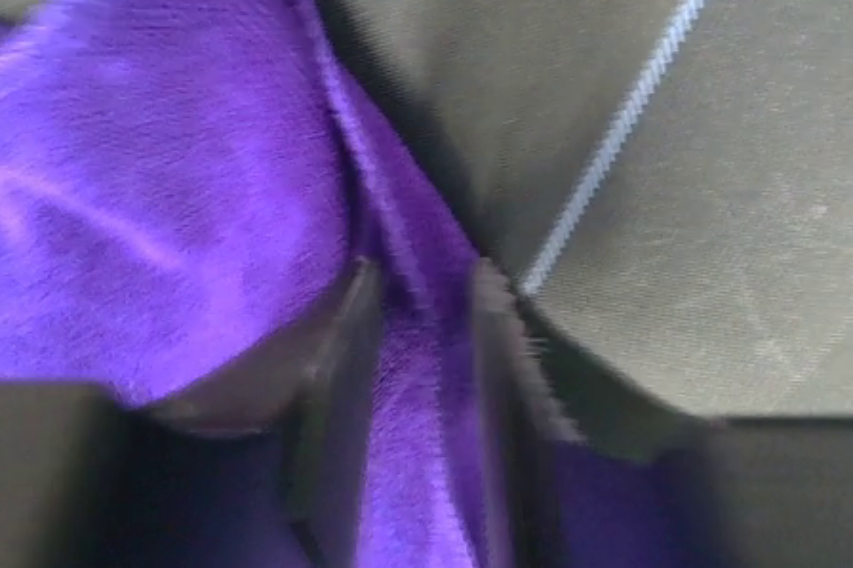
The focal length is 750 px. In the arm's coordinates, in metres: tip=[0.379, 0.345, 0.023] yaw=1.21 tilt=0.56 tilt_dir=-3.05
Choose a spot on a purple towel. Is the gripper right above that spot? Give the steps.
Purple towel: at (105, 187)
Where the gripper would land: (423, 276)
Offset right in the image ≈ -0.060 m
Offset up in the image ≈ 0.017 m
Image right, in the arm's axes = (cos(yaw), sin(yaw)) = (cos(1.21), sin(1.21)) = (0.353, 0.936)
Image up, in the arm's axes = (-sin(yaw), cos(yaw)) = (-0.936, 0.353)
Move = offset right · image right + offset up · image up = -0.060 · (0.353, 0.936) + 0.017 · (-0.936, 0.353) = (-0.037, -0.050) m
Goal = tip + move = (0.379, 0.345) + (-0.037, -0.050) = (0.342, 0.295) m
Distance to move = √((-0.037)² + (-0.050)²) = 0.062 m
Lined up (within 0.02 m)? 0.062 ≥ 0.02, so no
